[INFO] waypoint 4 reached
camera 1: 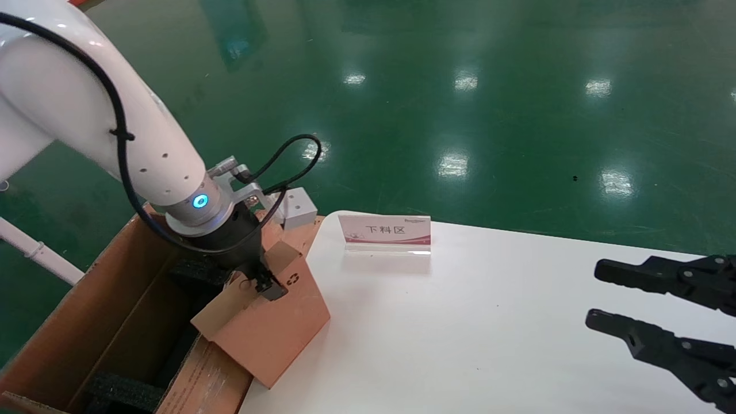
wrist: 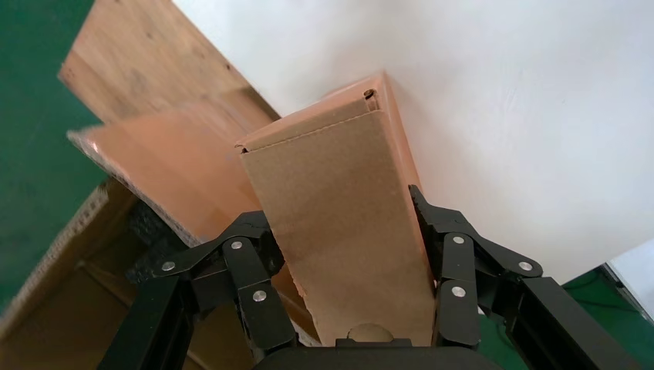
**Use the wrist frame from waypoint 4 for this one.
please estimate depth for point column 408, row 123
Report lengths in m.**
0.281

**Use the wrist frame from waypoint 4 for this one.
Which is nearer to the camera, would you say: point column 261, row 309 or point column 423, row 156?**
point column 261, row 309

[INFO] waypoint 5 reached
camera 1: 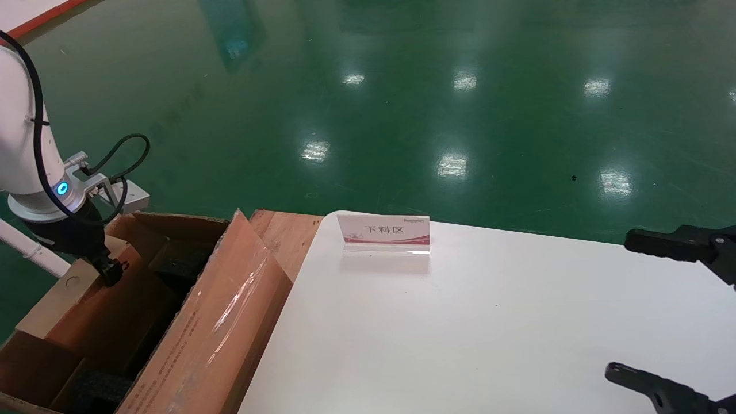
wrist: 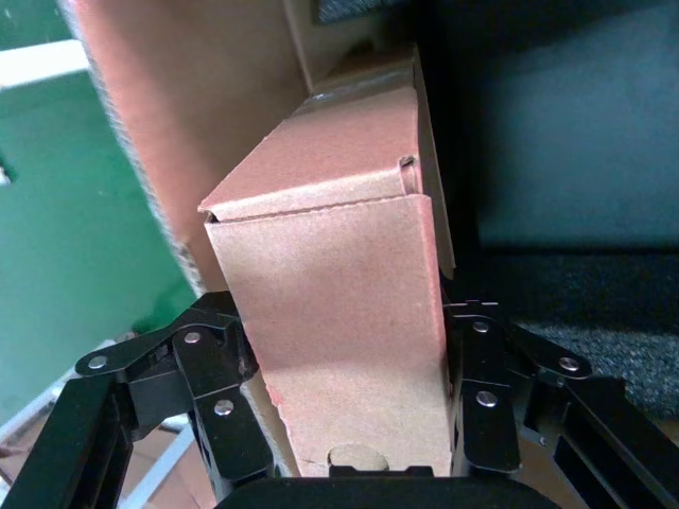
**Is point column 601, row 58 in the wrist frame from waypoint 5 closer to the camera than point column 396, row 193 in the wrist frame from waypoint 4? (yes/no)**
No

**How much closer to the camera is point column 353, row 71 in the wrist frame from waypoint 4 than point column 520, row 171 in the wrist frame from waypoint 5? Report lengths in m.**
0.074

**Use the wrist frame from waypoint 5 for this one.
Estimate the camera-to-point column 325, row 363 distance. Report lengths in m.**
0.131

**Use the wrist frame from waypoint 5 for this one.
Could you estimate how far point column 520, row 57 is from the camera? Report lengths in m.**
0.307

